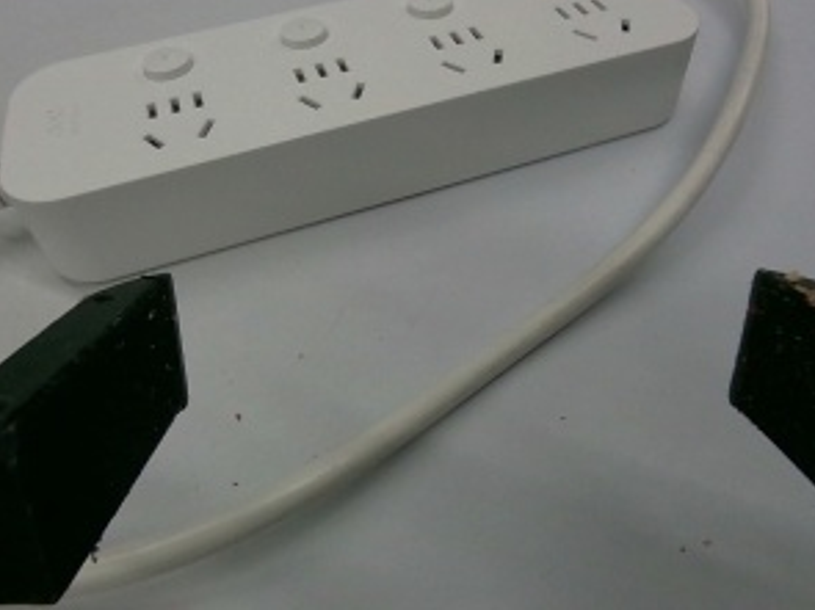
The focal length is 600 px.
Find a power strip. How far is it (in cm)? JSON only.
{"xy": [352, 100], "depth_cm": 16.3}
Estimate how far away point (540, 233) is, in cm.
17.1
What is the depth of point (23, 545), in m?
0.062
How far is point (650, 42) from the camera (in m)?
0.176
